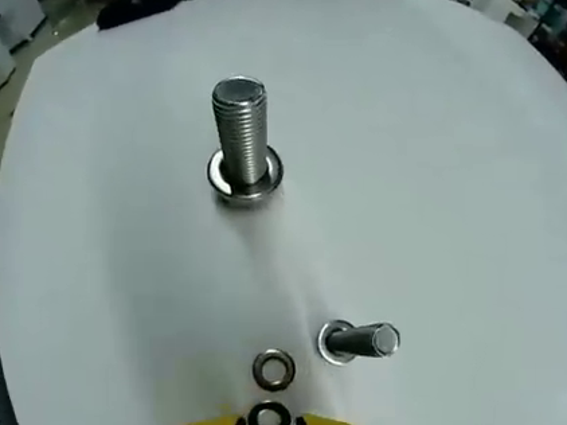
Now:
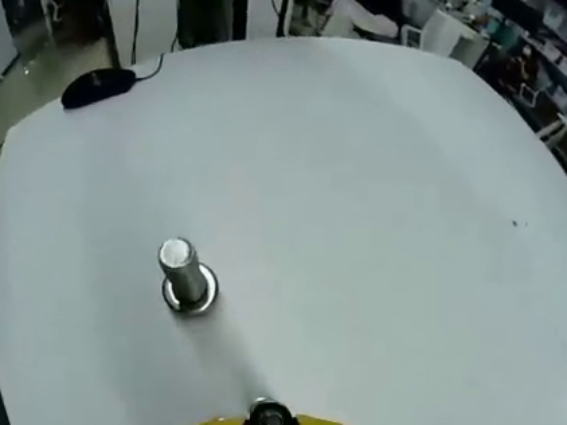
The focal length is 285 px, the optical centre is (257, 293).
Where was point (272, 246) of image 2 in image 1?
[341, 140]
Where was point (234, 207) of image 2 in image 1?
[295, 100]
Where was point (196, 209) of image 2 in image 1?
hidden
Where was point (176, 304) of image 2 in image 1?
[225, 187]
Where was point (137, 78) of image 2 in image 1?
out of view
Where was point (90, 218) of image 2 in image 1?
[122, 111]
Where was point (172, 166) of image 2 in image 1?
[222, 62]
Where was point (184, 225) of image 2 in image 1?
hidden
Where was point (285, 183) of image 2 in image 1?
[352, 86]
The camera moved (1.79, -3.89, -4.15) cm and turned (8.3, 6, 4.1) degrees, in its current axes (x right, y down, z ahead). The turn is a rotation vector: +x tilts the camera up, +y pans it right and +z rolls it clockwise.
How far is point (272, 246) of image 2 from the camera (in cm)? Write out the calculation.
In image 1: (341, 140)
Lens distortion: too large to triangulate
Estimated depth ~ 21.0 cm
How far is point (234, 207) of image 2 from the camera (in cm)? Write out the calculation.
In image 1: (295, 100)
Lens distortion: too large to triangulate
Estimated depth ~ 22.0 cm
